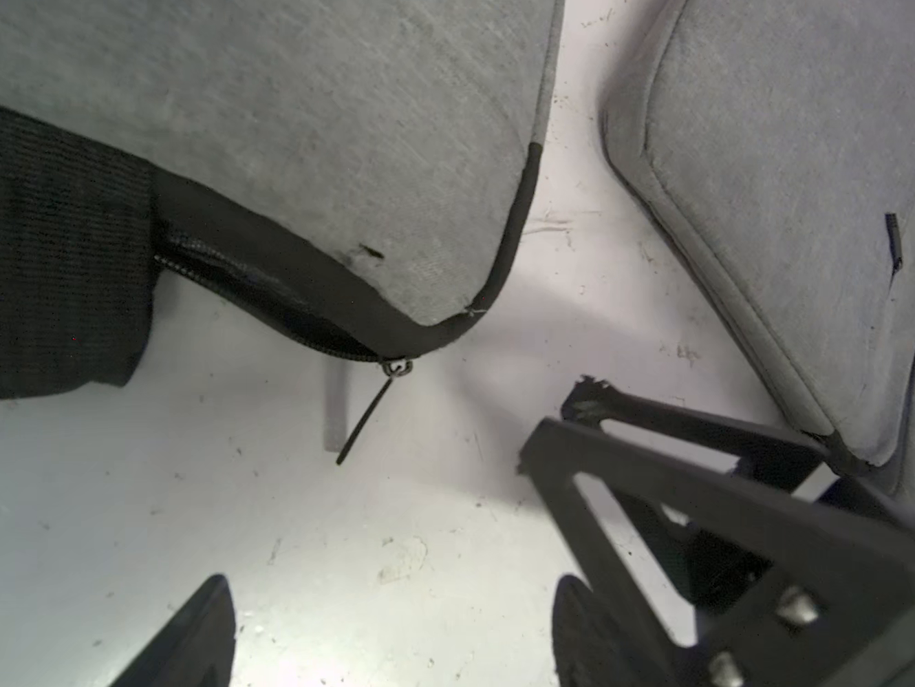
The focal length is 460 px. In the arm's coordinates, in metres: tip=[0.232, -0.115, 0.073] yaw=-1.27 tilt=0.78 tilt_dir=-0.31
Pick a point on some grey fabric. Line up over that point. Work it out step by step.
Grey fabric: pixel (322, 71)
Where the gripper would land: (311, 536)
Gap right in the image ≈ -0.015 m (as if seen from straight overhead; perspective puts the point's pixel right of the landing spot)
Gap up in the image ≈ 0.116 m
Image right, in the arm's axes = (cos(yaw), sin(yaw)) = (cos(-1.27), sin(-1.27)) = (0.296, -0.955)
Image up, in the arm's axes = (-sin(yaw), cos(yaw)) = (0.955, 0.296)
Move = gap right * image right + gap up * image up = -0.015 * (0.296, -0.955) + 0.116 * (0.955, 0.296) = (0.106, 0.049) m
New position = tip + move = (0.232, -0.115) + (0.106, 0.049) = (0.338, -0.066) m
Distance to move = sqrt(0.106^2 + 0.049^2) = 0.117 m
Lined up before moving (within 0.02 m)? 0.117 >= 0.02, so no
